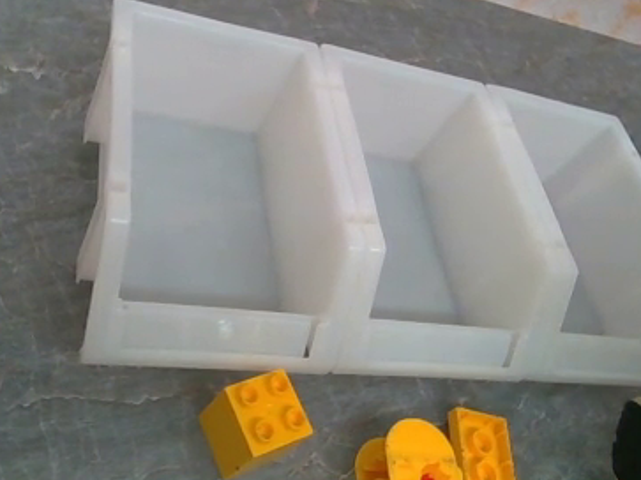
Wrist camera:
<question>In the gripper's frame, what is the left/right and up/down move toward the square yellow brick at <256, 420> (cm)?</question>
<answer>0.6 centimeters left; 15.0 centimeters down</answer>
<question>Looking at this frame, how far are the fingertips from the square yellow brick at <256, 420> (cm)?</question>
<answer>21.5 centimeters</answer>
